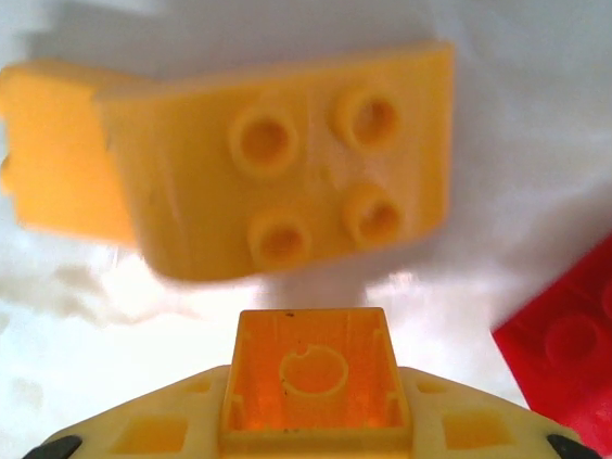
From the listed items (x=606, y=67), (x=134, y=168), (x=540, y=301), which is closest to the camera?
(x=134, y=168)

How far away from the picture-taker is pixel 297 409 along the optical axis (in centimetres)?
8.3

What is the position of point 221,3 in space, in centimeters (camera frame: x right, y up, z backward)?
(-1.6, 4.2, -7.9)

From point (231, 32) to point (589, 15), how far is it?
6.8 centimetres

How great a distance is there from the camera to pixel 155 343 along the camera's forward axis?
0.394 ft

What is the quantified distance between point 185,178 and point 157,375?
87mm

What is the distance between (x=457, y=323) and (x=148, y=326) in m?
0.084

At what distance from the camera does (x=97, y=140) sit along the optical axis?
0.076m

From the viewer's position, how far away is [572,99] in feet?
0.284

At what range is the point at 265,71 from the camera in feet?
0.279

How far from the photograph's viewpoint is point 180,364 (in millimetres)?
124

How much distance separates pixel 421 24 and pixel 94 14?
62 millimetres

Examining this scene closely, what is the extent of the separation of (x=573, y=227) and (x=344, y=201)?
0.218 feet

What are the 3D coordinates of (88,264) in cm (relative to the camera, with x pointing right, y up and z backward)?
(-5.5, -0.9, -10.8)

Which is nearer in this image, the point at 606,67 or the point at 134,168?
the point at 134,168

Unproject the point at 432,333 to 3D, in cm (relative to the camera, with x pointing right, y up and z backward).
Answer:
(3.5, -2.8, -11.7)

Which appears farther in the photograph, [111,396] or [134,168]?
[111,396]

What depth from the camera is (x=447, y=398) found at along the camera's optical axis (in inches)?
2.94

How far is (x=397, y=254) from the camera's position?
0.105 meters

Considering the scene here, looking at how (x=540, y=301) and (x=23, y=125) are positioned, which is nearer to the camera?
(x=23, y=125)

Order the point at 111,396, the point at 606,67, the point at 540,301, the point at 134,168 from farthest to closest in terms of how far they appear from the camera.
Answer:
the point at 111,396
the point at 540,301
the point at 606,67
the point at 134,168

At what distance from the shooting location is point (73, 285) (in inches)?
4.38

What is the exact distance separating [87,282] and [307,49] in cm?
8.0
